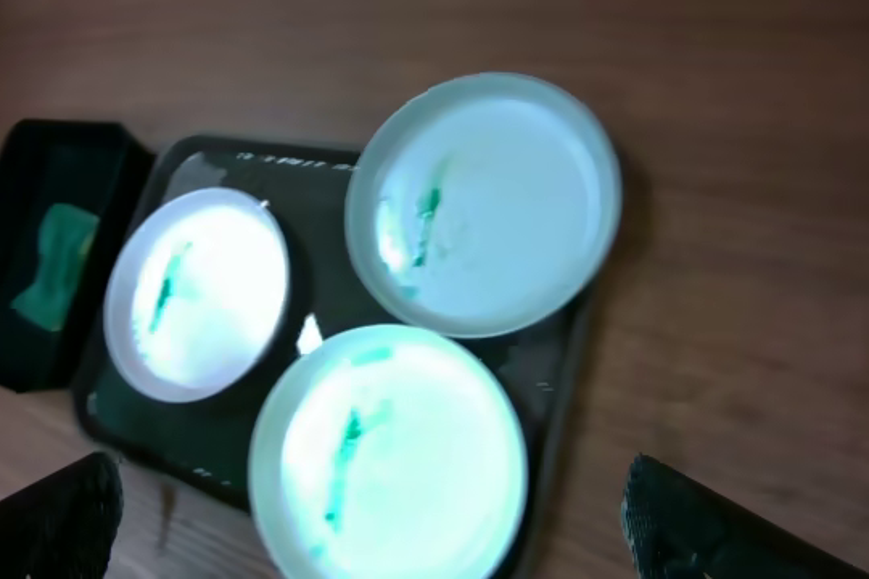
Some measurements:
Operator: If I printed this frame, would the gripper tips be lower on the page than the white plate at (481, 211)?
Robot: yes
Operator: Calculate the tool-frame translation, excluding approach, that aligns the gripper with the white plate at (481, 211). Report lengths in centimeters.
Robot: 7.7 centimeters to the right / 3.5 centimeters down
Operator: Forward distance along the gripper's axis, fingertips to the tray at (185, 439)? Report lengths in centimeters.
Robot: 26.3 centimeters
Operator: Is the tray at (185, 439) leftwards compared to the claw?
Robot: yes
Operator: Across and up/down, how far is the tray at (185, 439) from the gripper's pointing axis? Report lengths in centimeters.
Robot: 15.4 centimeters to the left / 22.0 centimeters down
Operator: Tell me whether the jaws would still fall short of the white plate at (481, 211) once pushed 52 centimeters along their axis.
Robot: no
